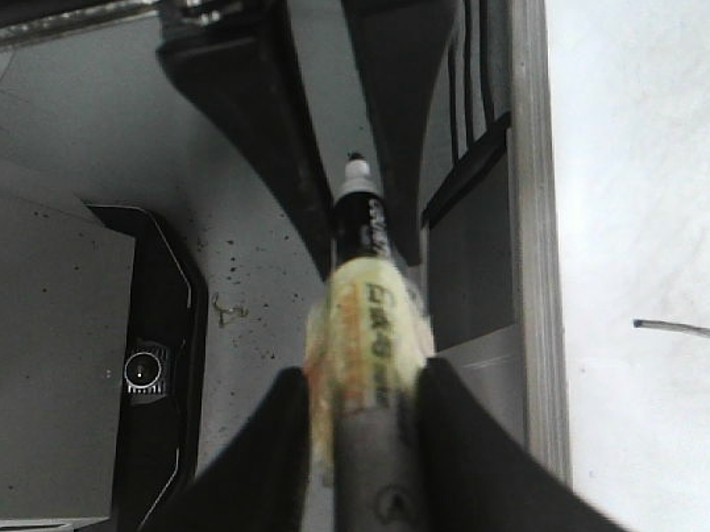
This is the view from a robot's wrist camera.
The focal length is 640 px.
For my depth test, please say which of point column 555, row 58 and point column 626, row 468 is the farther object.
point column 555, row 58
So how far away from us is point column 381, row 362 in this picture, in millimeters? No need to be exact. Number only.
109
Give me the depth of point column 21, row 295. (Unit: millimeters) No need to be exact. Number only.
641
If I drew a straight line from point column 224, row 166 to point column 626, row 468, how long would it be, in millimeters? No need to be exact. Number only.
1002
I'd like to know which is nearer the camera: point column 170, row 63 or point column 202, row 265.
point column 170, row 63
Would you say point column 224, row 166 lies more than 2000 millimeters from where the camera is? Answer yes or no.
No.
